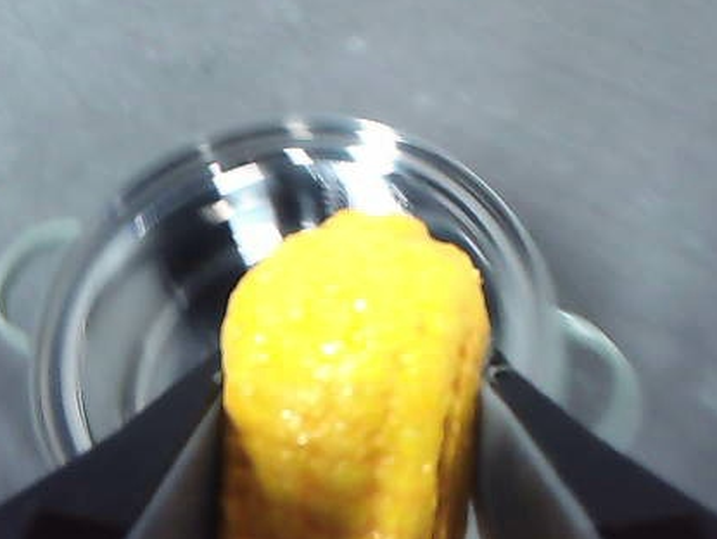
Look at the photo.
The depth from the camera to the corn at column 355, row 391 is 9.7cm.
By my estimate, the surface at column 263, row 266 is 11.6cm from the camera.
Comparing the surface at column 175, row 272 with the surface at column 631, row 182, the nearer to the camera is the surface at column 175, row 272.
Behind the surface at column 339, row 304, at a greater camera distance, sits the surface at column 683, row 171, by 44.1cm.
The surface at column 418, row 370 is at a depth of 10.1cm.
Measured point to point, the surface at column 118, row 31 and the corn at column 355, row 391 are 62.4cm apart.
